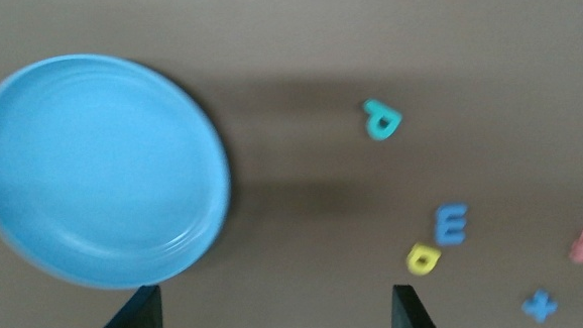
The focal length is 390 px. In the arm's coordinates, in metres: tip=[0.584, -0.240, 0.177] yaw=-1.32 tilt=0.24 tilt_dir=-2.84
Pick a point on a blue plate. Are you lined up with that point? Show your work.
Blue plate: at (103, 174)
Where the gripper would land: (287, 152)
Error right in the picture ≈ -0.154 m
Error up in the picture ≈ -0.013 m
Picture right, in the arm's axes = (cos(yaw), sin(yaw)) = (cos(-1.32), sin(-1.32)) = (0.248, -0.969)
Picture up, in the arm's axes = (-sin(yaw), cos(yaw)) = (0.969, 0.248)
Move = error right · picture right + error up · picture up = -0.154 · (0.248, -0.969) + (-0.013) · (0.969, 0.248) = (-0.051, 0.146) m
New position = tip + move = (0.584, -0.240) + (-0.051, 0.146) = (0.533, -0.094) m
Length of the move = √((-0.051)² + 0.146²) = 0.155 m
Lined up (within 0.02 m)? 0.155 ≥ 0.02, so no
